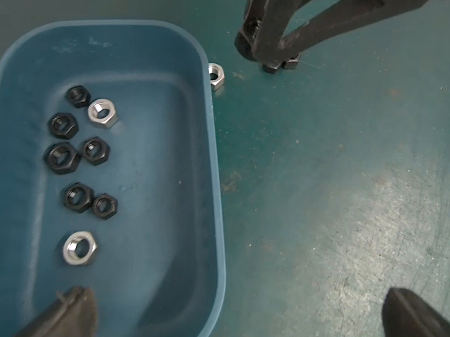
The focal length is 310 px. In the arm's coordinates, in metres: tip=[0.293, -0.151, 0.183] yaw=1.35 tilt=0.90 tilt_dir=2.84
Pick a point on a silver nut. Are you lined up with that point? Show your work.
Silver nut: at (100, 111)
Going straight down, the gripper lands at: (222, 293)
Gap right in the image ≈ -0.117 m
Gap up in the image ≈ 0.146 m
Image right, in the arm's axes = (cos(yaw), sin(yaw)) = (cos(1.35), sin(1.35)) = (0.219, 0.976)
Image up, in the arm's axes = (-sin(yaw), cos(yaw)) = (-0.976, 0.219)
Move = gap right × image right + gap up × image up = -0.117 × (0.219, 0.976) + 0.146 × (-0.976, 0.219) = (-0.168, -0.082) m
Target = tip + move = (0.293, -0.151) + (-0.168, -0.082) = (0.125, -0.233) m
Length of the move = √((-0.168)² + (-0.082)²) = 0.187 m
Lined up (within 0.02 m)? 0.187 ≥ 0.02, so no
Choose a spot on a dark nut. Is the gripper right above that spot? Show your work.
Dark nut: at (79, 193)
Going straight down, the gripper lands at: (222, 293)
Gap right in the image ≈ -0.121 m
Gap up in the image ≈ 0.071 m
Image right, in the arm's axes = (cos(yaw), sin(yaw)) = (cos(1.35), sin(1.35)) = (0.219, 0.976)
Image up, in the arm's axes = (-sin(yaw), cos(yaw)) = (-0.976, 0.219)
Move = gap right × image right + gap up × image up = -0.121 × (0.219, 0.976) + 0.071 × (-0.976, 0.219) = (-0.096, -0.103) m
Target = tip + move = (0.293, -0.151) + (-0.096, -0.103) = (0.197, -0.254) m
Length of the move = √((-0.096)² + (-0.103)²) = 0.141 m
Lined up (within 0.02 m)? 0.141 ≥ 0.02, so no
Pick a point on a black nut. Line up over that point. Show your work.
Black nut: at (60, 157)
Going straight down, the gripper lands at: (222, 293)
Gap right in the image ≈ -0.142 m
Gap up in the image ≈ 0.101 m
Image right, in the arm's axes = (cos(yaw), sin(yaw)) = (cos(1.35), sin(1.35)) = (0.219, 0.976)
Image up, in the arm's axes = (-sin(yaw), cos(yaw)) = (-0.976, 0.219)
Move = gap right × image right + gap up × image up = -0.142 × (0.219, 0.976) + 0.101 × (-0.976, 0.219) = (-0.130, -0.116) m
Target = tip + move = (0.293, -0.151) + (-0.130, -0.116) = (0.163, -0.267) m
Length of the move = √((-0.130)² + (-0.116)²) = 0.174 m
Lined up already (within 0.02 m)? 0.174 ≥ 0.02, so no
